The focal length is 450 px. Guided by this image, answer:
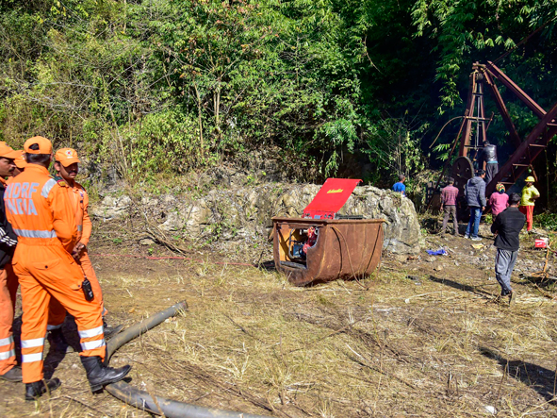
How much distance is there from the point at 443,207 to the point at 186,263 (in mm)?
6403

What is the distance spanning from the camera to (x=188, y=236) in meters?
9.81

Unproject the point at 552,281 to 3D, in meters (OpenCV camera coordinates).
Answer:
(4.70, 1.24, 7.56)

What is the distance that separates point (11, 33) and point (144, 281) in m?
13.2

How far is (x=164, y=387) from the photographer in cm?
357

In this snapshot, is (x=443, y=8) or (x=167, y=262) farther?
(x=443, y=8)

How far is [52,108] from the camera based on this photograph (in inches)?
516

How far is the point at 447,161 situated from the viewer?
500 inches

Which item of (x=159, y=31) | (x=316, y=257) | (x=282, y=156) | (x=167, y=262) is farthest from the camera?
(x=282, y=156)

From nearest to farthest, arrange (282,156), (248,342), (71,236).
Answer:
(71,236)
(248,342)
(282,156)

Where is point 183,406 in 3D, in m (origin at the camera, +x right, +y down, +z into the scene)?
(-0.63, 1.31, 3.07)

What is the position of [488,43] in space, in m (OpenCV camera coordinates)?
(5.77, -4.53, 12.20)

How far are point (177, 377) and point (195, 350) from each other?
54 centimetres

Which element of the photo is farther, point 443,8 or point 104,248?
point 443,8

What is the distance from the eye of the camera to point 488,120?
39.4 feet

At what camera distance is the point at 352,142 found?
530 inches

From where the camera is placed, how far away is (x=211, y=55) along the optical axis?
38.8 feet

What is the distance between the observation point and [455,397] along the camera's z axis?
11.4 ft

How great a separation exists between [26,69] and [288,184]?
34.5ft

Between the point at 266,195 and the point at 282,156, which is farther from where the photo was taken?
the point at 282,156

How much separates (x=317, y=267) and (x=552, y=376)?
3.19m

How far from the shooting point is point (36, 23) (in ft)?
52.4

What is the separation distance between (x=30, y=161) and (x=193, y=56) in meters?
9.08
